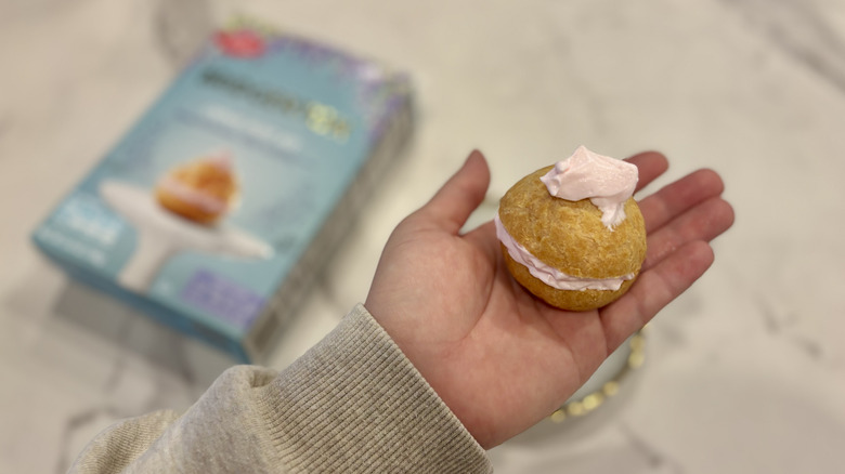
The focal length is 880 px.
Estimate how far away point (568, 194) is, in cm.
35.7
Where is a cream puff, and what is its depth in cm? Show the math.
Location: (574, 231)
Opposite edges: (557, 306), (592, 153)
Size in the image = √((592 − 557)² + (306 − 153)²) = 157 px
Actual size ≈ 6.5 cm
Depth = focal length × actual size ÷ size in the image = 880 × 6.5 ÷ 157 = 36.4 cm
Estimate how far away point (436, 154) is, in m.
0.564
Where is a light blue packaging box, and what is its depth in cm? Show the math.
Location: (276, 168)
Opposite edges: (104, 317), (377, 64)
Size in the image = √((377 − 104)² + (317 − 64)²) = 372 px
Actual size ≈ 21.1 cm
Depth = focal length × actual size ÷ size in the image = 880 × 21.1 ÷ 372 = 49.9 cm
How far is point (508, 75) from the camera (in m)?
0.588
